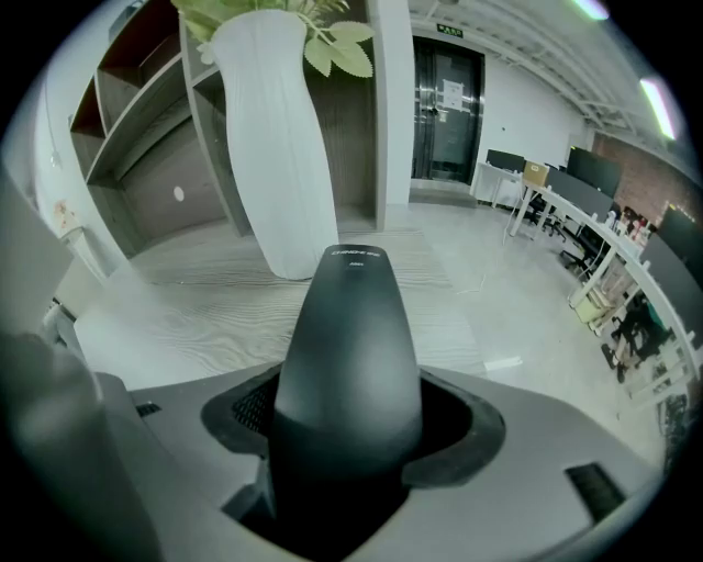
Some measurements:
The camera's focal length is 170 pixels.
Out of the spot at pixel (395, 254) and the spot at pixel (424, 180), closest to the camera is the spot at pixel (395, 254).
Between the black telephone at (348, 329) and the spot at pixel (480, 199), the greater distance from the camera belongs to the spot at pixel (480, 199).
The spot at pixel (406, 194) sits 12.9 inches from the camera.
